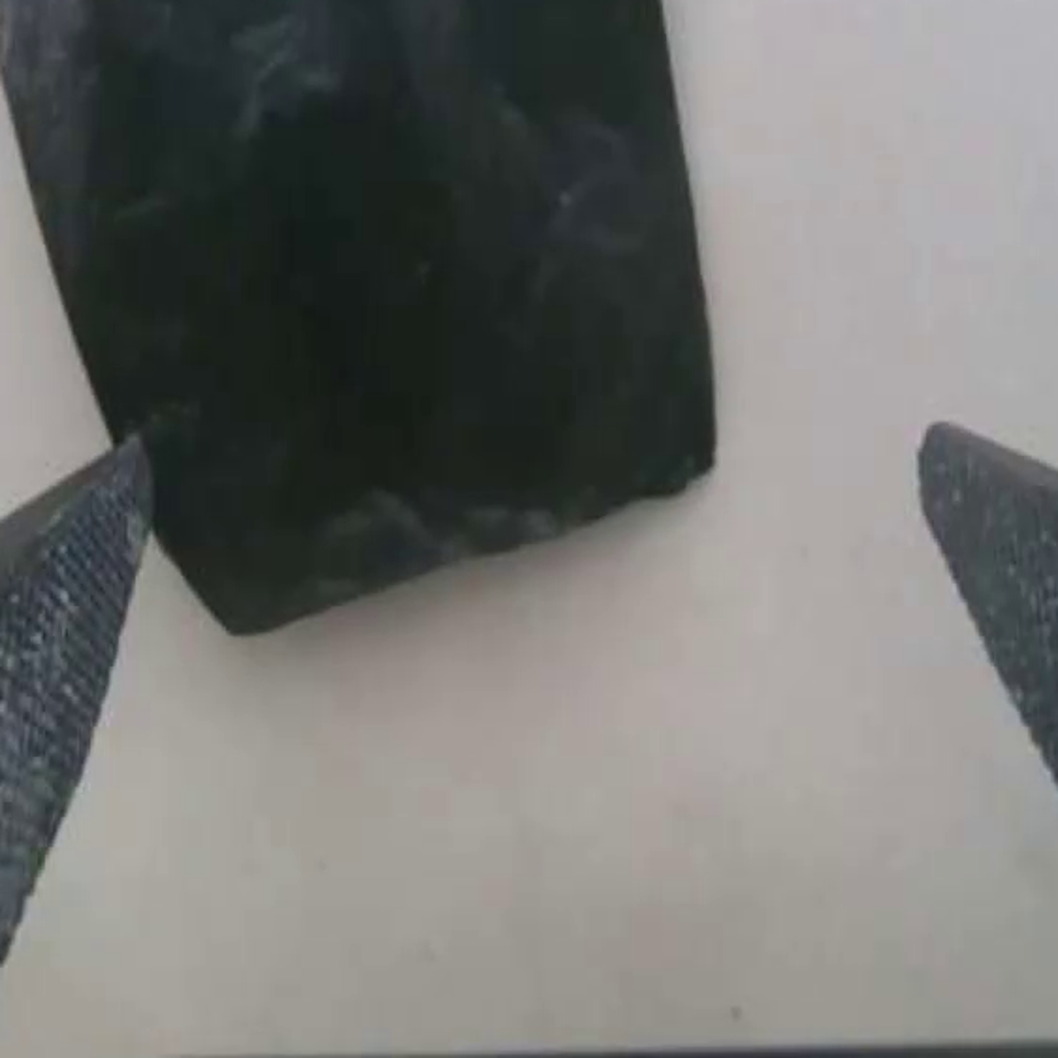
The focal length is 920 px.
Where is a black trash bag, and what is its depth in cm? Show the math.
Position in the image: (330, 32)
Edge pixels: (38, 214), (676, 119)
Span in pixels = √((676 - 38)² + (214 - 119)²) = 645 px
Real span ≈ 29.2 cm
Distance from the camera = focal length · real span / span in pixels = 920 · 29.2 / 645 = 41.6 cm
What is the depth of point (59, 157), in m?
0.407
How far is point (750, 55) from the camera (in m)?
0.398
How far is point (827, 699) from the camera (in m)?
0.513
